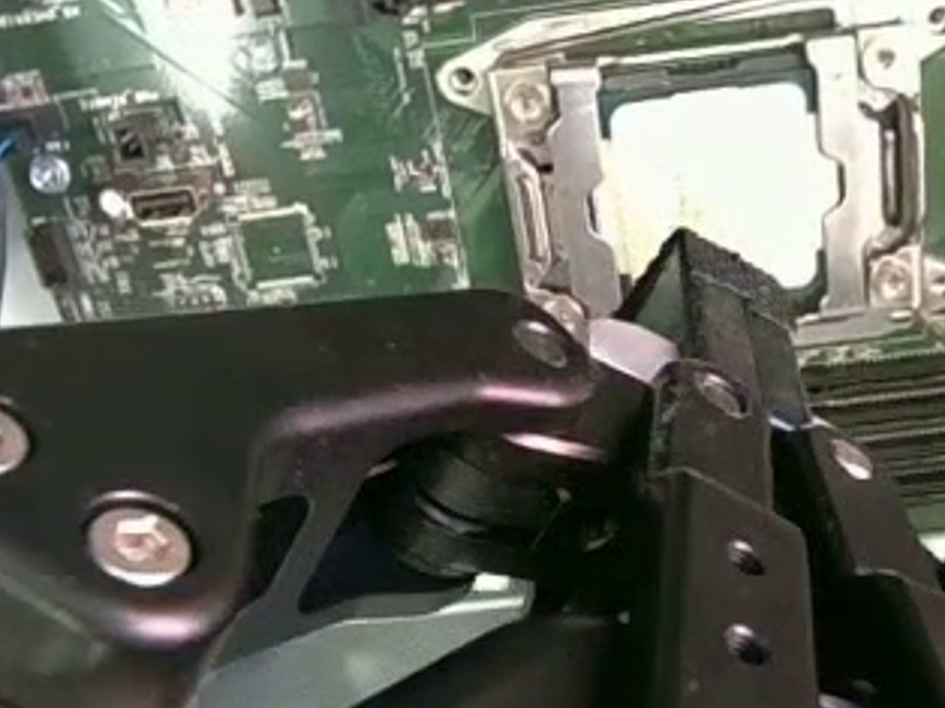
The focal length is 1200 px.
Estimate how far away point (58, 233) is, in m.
0.25
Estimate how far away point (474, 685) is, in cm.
8.1
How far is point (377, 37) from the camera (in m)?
0.23
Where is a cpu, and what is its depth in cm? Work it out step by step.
Location: (714, 173)
Endpoints: (602, 169), (839, 187)
Size in pixels = √((839 - 602)² + (187 - 169)²) = 238 px
True size ≈ 4.8 cm
Depth = focal length × true size / size in pixels = 1200 × 4.8 / 238 = 24.2 cm
